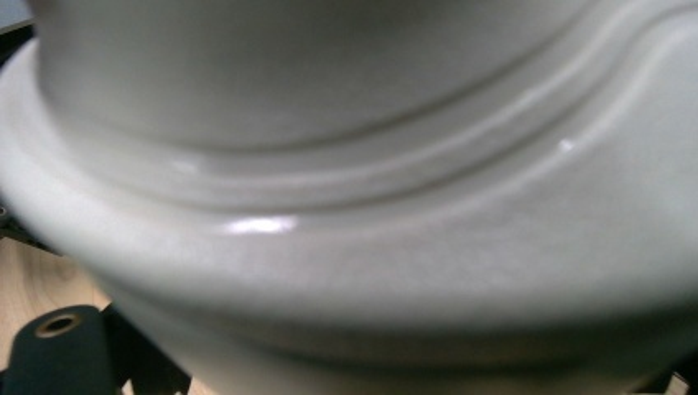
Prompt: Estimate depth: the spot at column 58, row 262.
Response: 19.2 cm

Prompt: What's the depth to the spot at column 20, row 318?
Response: 17.1 cm

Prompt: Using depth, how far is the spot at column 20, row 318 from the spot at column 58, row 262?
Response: 3.1 cm

